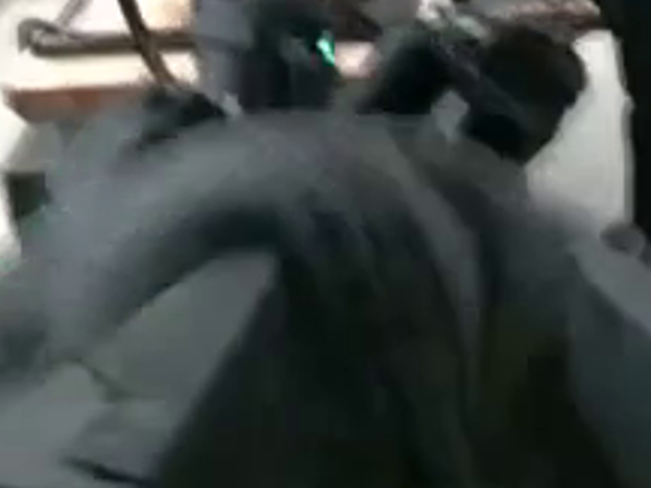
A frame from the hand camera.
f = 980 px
Of the pair pixel (x=266, y=465) and pixel (x=125, y=49), the one farther out is pixel (x=125, y=49).
The 3D distance between pixel (x=173, y=435) and pixel (x=125, y=49) comes to 1716mm.
Relative to the camera, pixel (x=480, y=125) sits at a depth of 341mm.
